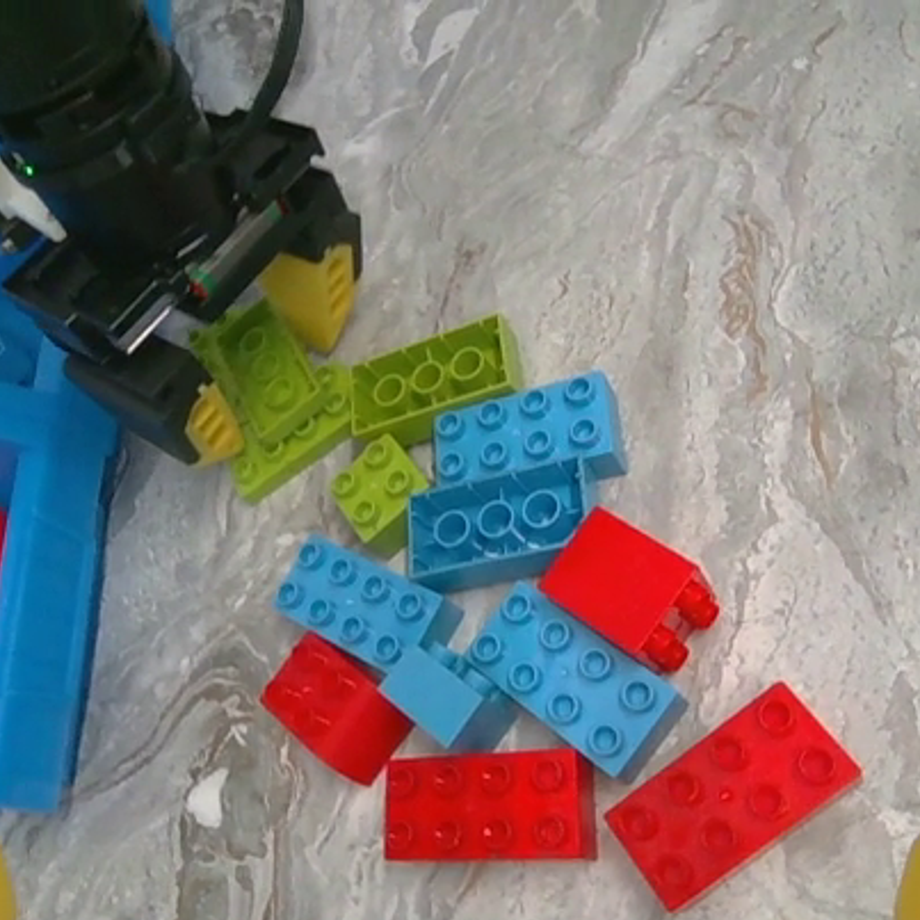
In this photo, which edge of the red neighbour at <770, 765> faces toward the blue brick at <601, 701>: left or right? left
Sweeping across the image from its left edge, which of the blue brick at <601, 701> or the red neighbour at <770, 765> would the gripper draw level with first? the blue brick
